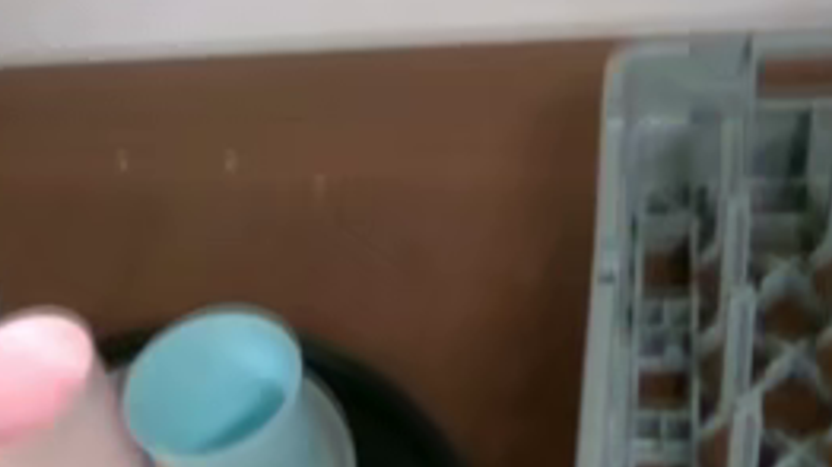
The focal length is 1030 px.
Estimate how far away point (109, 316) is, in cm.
61.0
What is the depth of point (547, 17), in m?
0.703
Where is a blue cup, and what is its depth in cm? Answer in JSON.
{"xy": [201, 379], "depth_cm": 46.8}
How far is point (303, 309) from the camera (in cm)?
58.4
